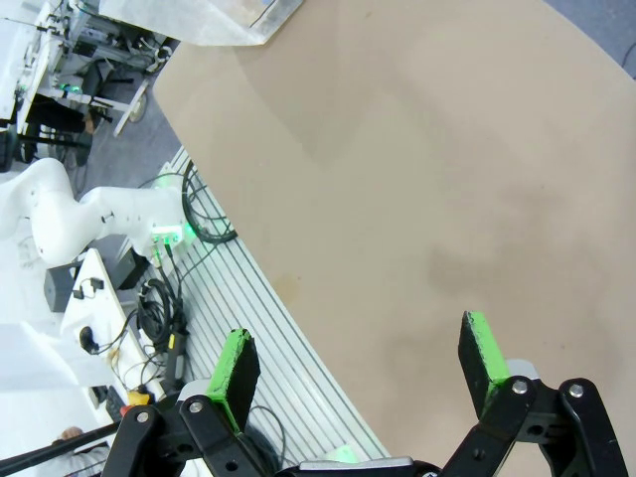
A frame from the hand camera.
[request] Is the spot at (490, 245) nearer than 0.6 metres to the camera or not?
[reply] yes
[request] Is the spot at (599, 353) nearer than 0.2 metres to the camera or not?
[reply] no
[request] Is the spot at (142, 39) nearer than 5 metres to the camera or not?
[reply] yes
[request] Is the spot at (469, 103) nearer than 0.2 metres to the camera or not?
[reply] no
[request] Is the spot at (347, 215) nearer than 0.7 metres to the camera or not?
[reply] yes
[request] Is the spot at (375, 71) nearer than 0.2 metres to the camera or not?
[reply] no
